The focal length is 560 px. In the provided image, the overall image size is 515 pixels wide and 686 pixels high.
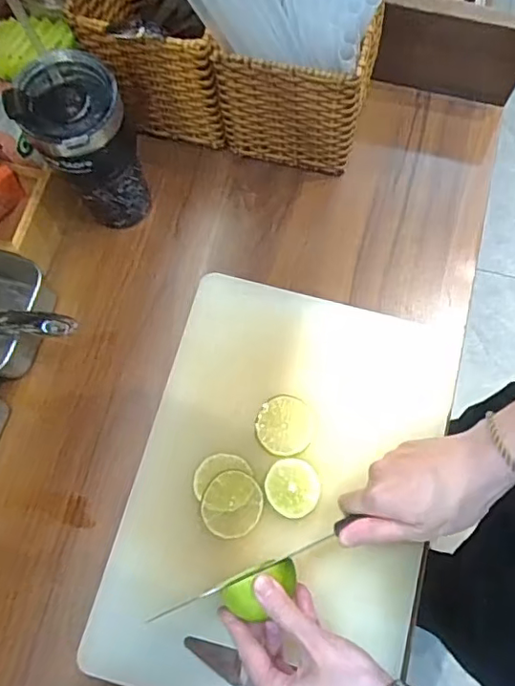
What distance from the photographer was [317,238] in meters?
0.56

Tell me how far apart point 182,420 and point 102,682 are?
0.701ft

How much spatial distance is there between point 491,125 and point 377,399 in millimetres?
315

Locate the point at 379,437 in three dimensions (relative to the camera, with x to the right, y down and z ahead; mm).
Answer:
(105, 81, 481)

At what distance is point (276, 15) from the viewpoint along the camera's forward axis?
40.1 centimetres

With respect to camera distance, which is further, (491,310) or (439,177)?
(491,310)

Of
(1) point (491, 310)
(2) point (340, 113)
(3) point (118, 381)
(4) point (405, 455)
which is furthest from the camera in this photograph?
(1) point (491, 310)

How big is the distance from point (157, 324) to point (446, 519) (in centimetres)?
30.9

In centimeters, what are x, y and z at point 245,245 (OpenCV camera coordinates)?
(-1.2, -9.6, 55.2)

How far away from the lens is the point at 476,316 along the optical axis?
4.483 ft

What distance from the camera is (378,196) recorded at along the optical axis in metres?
0.56

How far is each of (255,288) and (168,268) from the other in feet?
0.29

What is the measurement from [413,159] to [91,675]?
54.9 centimetres

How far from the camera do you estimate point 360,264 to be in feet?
1.80

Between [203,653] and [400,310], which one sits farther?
[400,310]

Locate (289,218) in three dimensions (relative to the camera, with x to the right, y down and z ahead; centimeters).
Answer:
(3.2, -12.4, 55.8)

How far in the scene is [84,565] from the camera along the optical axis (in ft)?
1.61

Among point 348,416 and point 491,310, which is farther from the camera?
point 491,310

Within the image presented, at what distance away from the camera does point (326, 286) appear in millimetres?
542

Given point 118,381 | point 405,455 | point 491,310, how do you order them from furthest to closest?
point 491,310 > point 118,381 > point 405,455

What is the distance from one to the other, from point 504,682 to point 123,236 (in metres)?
0.53

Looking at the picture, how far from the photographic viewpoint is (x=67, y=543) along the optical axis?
0.49 meters

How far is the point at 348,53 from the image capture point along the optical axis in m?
0.39
